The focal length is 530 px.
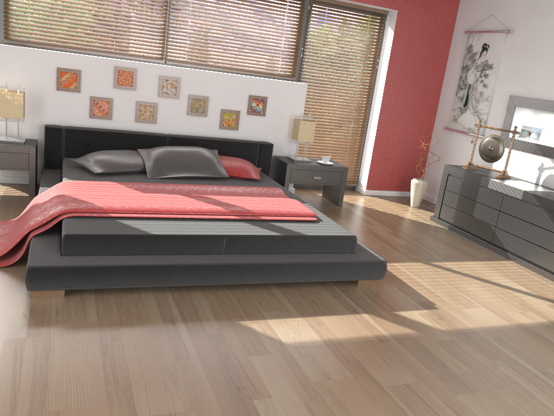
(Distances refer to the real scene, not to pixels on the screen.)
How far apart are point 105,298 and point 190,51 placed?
320 cm

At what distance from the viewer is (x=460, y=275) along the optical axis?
3992 millimetres

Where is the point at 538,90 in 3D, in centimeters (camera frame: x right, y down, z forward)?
(249, -112, 503)

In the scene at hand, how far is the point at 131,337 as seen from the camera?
8.28ft

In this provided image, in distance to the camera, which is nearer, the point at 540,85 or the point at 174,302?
the point at 174,302

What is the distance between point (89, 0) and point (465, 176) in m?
3.90

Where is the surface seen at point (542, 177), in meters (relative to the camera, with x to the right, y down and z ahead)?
(2.50, -0.29, 4.96)

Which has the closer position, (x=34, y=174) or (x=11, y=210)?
(x=11, y=210)

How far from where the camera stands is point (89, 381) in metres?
2.16

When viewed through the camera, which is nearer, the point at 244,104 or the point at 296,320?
the point at 296,320

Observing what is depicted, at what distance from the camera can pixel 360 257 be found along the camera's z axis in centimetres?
351

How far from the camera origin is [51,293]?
2.80 m

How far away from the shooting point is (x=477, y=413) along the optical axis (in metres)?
2.29

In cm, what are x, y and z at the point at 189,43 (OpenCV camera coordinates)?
(-88, -165, 531)

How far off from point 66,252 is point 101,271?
0.24 metres

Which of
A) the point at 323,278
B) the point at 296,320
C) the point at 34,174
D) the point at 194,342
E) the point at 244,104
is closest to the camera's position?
the point at 194,342

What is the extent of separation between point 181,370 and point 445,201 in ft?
12.5

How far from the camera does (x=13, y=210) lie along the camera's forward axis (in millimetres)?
4095

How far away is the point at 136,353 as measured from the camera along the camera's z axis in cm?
240

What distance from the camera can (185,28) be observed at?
5.25 meters

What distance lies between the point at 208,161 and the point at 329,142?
201 cm

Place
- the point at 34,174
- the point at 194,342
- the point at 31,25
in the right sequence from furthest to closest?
the point at 31,25, the point at 34,174, the point at 194,342

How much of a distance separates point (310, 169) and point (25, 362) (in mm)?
3596
